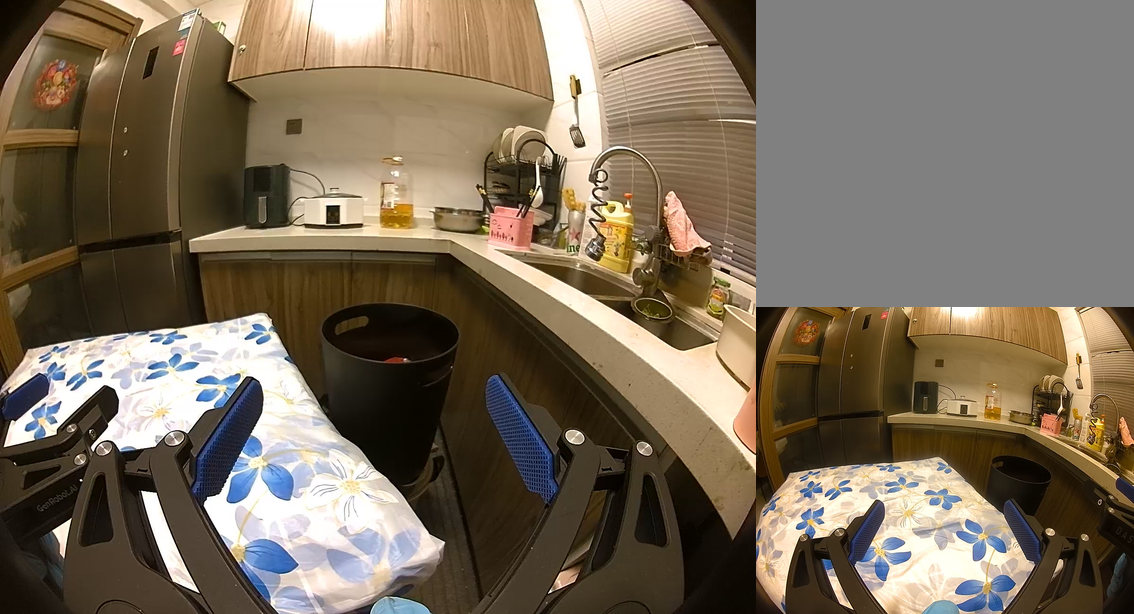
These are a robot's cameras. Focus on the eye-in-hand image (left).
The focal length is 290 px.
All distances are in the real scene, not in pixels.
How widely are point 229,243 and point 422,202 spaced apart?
97.8 centimetres

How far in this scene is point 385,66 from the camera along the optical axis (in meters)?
0.91

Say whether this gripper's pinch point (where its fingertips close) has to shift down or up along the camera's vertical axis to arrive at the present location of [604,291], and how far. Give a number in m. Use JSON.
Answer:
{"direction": "up", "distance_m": 0.067}

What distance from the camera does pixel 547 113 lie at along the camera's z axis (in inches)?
39.43

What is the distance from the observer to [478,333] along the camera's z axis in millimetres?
731

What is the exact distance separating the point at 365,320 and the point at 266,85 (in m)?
1.27

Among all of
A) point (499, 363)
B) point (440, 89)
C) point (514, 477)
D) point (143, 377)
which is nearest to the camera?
point (143, 377)

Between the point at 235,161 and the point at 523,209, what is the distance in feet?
4.34

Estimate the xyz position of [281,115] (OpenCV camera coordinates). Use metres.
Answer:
(-0.504, -1.012, 1.268)

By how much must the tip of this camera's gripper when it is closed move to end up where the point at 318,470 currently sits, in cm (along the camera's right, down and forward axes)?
(-6.3, 15.1, 14.5)

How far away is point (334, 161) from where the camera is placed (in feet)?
4.49

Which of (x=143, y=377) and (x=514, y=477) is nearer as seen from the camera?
(x=143, y=377)

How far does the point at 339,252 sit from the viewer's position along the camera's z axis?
0.98 m

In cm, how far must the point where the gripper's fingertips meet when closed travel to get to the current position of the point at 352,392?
28.3

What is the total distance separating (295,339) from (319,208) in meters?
0.55

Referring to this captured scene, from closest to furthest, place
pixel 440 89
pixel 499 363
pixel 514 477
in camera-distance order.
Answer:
pixel 514 477 < pixel 499 363 < pixel 440 89

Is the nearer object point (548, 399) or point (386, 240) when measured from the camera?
point (548, 399)

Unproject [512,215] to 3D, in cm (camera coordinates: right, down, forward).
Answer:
(45.0, -27.9, 83.3)

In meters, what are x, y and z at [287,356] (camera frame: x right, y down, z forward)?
(-0.166, 0.104, 0.527)

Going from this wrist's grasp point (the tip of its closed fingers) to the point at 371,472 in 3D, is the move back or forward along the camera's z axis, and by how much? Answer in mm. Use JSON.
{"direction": "forward", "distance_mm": 152}

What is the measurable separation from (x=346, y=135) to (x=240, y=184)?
61.5 centimetres

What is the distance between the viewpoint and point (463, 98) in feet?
3.89

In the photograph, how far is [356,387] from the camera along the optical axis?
0.39m

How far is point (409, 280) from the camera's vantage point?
1.01 m

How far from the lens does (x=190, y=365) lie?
0.43 m

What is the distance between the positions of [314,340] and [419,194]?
0.92 m
